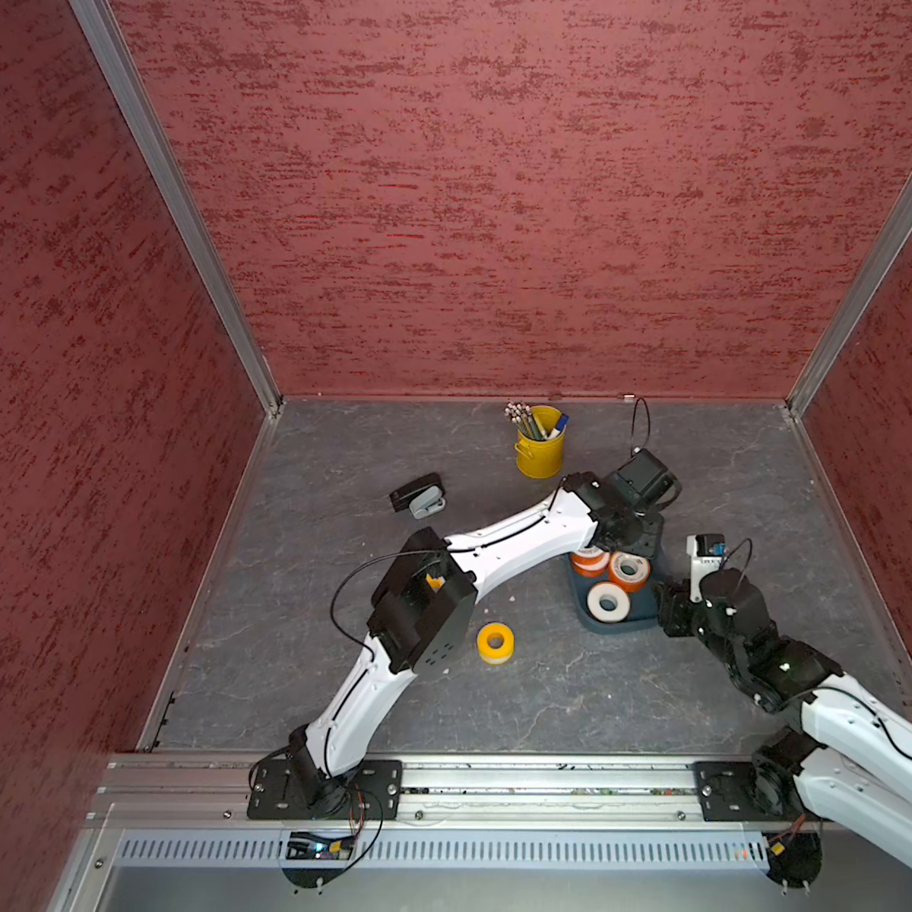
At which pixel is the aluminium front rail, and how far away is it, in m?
(628, 787), 0.768 m
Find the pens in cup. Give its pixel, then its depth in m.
(520, 413), 0.979 m
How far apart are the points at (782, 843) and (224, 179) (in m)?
1.275
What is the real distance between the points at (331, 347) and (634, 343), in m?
0.639
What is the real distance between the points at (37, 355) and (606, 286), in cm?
86.3
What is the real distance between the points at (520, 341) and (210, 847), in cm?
95.3
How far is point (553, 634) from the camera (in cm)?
89.8
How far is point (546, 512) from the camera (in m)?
0.620
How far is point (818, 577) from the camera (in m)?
0.968
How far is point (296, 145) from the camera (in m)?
0.851
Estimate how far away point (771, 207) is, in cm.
92.3
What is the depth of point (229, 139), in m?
0.847
